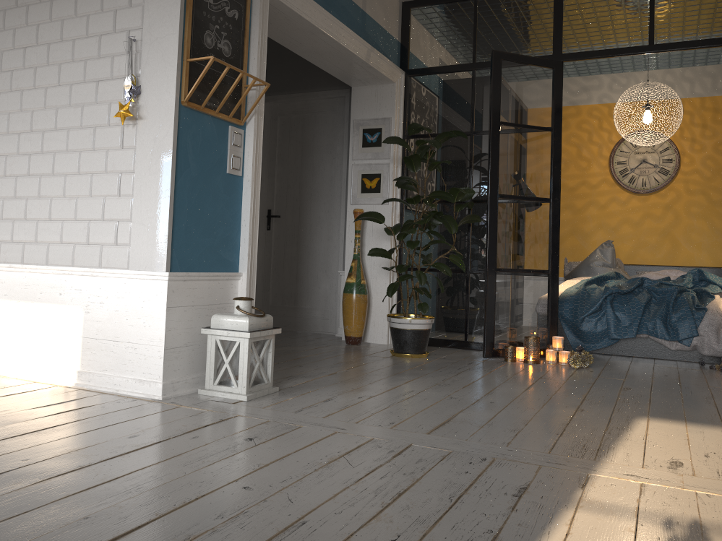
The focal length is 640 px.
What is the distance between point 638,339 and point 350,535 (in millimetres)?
4213

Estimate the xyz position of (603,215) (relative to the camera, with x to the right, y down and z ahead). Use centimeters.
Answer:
(279, -63, 731)

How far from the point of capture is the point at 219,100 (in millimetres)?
3298

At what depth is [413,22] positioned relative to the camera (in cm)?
548

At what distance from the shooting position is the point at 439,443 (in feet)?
8.13

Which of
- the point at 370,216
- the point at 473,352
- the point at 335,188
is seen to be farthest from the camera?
the point at 335,188

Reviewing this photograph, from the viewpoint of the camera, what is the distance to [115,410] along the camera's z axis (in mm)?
2794

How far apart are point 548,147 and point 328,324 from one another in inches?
101

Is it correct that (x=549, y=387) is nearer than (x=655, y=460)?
No

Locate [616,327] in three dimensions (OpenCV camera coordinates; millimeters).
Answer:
(2029, 450, 5109)

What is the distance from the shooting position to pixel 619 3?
4.77 meters

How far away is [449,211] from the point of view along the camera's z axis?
17.5ft

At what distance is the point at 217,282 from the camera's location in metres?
3.38

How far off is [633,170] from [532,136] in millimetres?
2867

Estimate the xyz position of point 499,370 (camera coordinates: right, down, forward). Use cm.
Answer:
(91, 66, 428)

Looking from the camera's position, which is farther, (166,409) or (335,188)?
(335,188)

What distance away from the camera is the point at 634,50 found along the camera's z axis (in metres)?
4.71

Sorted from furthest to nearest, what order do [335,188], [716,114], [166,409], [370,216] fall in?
[716,114] > [335,188] > [370,216] > [166,409]

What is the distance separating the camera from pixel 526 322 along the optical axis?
16.0 feet

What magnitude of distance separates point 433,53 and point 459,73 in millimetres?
311

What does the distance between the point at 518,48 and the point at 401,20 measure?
1094 mm

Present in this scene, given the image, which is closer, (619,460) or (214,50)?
(619,460)

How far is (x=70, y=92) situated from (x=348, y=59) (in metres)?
2.18
